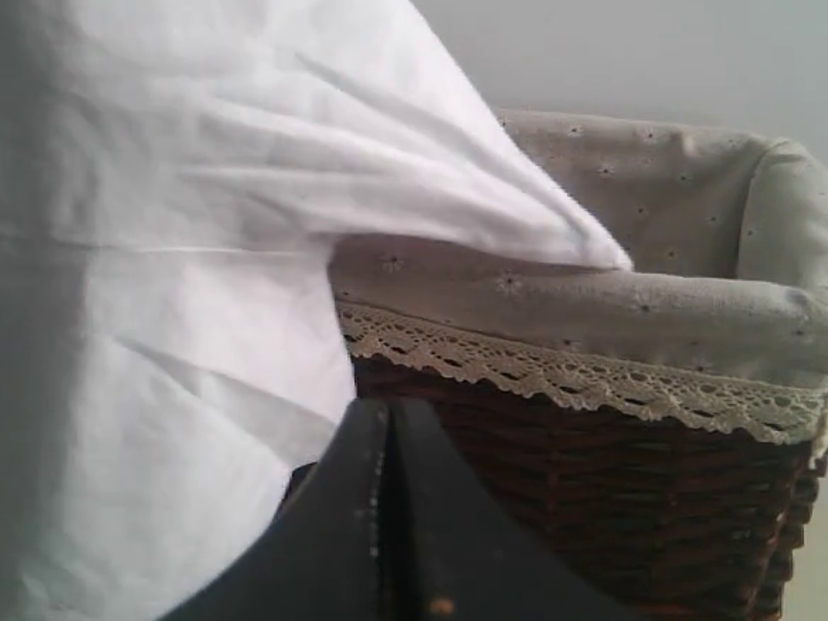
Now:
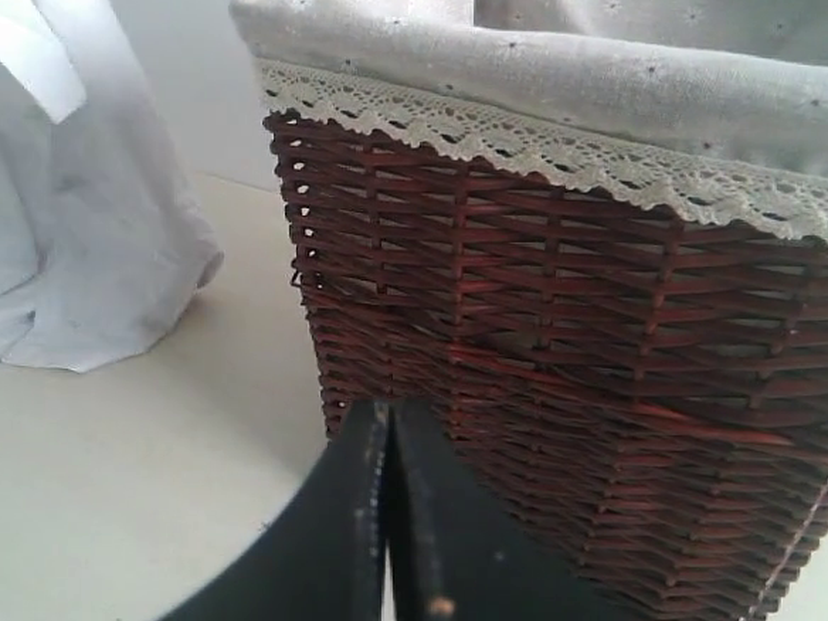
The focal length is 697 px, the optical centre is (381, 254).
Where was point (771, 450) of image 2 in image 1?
[677, 620]
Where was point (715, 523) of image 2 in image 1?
out of view
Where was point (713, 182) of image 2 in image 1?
[578, 373]
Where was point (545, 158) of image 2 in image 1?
[434, 354]
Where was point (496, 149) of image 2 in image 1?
[392, 347]
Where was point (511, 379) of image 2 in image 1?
hidden
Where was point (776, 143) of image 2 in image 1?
[622, 339]
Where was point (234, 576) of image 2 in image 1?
on the gripper
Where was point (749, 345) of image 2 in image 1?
[638, 518]
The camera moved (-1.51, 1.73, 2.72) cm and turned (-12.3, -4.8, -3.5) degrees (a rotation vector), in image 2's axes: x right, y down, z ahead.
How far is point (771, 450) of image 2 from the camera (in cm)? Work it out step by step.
In image 1: (677, 620)
Lens distortion: small
Corrected for the turn = (677, 620) rotated by (12.3, 4.8, 3.5) degrees = (702, 473)
Shift in x = 702 − 771 = -69 px
Pixels from centre = 702 − 381 = 321 px
Depth = (focal length × move right − pixels from centre × move ahead) / shift = (697 × (-1.51) − 321 × 2.72) / (-69) = (-1052.47 − 873.12) / (-69) = -1925.59 / (-69) = 27.9 cm
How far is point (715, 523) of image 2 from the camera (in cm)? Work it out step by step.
In image 1: out of view, so can't triangulate
Depth by eye ≈ 32.6 cm
